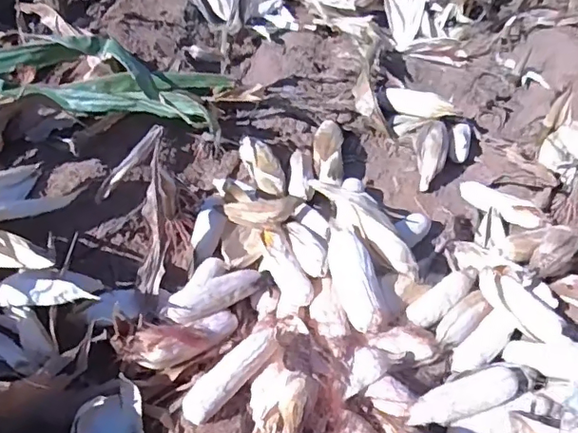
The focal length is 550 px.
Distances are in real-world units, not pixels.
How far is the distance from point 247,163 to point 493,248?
21.80 inches

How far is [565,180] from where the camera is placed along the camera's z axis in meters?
1.234

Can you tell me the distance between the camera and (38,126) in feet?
3.926

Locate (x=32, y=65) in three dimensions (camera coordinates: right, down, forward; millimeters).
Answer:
(-588, -348, 1234)

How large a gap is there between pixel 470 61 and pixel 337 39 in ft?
1.406

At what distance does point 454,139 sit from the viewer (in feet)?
4.505

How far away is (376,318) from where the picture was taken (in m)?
0.917

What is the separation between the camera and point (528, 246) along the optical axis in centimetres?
111.7

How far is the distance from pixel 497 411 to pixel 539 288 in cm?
30.2

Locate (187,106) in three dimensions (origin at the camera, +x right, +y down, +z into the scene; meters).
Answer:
(-0.224, -0.243, 1.203)

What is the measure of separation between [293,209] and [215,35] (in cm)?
83.6

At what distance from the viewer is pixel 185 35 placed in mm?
1619

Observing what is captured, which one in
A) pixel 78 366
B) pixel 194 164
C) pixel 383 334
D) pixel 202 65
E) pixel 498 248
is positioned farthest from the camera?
pixel 202 65

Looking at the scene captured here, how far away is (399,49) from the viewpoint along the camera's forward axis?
1.741m

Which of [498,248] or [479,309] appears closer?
[479,309]

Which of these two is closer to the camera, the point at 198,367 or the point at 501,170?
the point at 198,367

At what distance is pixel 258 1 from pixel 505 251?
1.182m

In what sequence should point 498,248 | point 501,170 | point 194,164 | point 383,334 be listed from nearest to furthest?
point 383,334 → point 498,248 → point 194,164 → point 501,170

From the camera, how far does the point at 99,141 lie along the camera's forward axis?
3.680 ft

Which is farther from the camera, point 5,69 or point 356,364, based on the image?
point 5,69

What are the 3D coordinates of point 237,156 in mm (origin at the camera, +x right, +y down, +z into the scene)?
(-125, -146, 1315)

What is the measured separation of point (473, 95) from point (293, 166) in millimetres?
684

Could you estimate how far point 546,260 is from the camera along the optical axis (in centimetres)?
101.9
